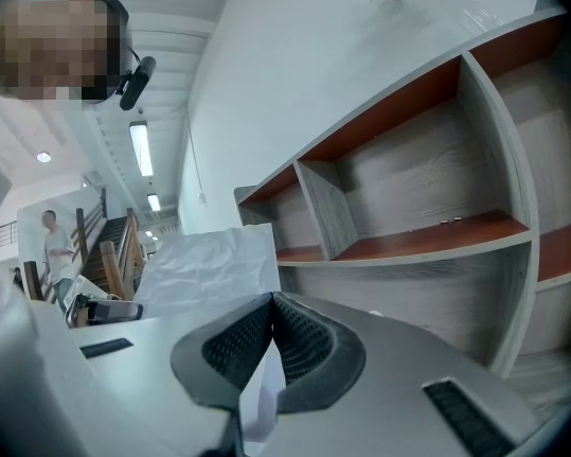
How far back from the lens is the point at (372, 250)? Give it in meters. 0.265 m
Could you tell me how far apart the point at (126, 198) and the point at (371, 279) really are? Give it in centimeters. 444.4 cm
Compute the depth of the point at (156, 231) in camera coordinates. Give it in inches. 145.8 in
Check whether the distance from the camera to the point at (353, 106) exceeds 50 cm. no
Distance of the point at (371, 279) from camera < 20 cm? no
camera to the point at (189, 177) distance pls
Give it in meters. 1.815 m
